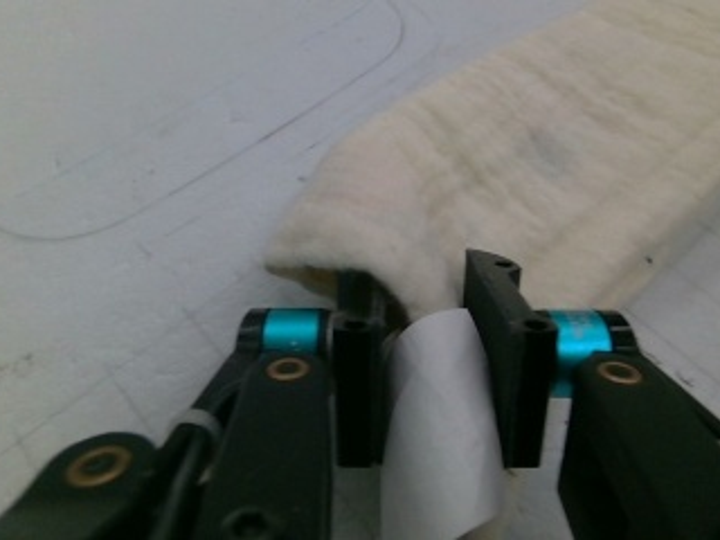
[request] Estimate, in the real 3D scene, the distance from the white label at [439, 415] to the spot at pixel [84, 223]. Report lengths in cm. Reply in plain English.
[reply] distance from the white label at [439, 415] to the spot at pixel [84, 223] is roughly 10.2 cm
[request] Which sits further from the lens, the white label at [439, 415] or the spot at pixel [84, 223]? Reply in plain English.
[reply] Given the spot at pixel [84, 223] and the white label at [439, 415], the farther one from the lens is the spot at pixel [84, 223].
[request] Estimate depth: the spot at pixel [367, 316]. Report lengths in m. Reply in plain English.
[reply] The z-distance from the camera to the spot at pixel [367, 316] is 0.077 m.
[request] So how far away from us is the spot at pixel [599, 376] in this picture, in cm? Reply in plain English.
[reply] The distance between the lens and the spot at pixel [599, 376] is 6.2 cm.
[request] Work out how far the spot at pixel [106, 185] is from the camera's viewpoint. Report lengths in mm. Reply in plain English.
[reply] The camera is separated from the spot at pixel [106, 185] by 131 mm.
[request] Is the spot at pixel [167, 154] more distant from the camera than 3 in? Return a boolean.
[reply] True
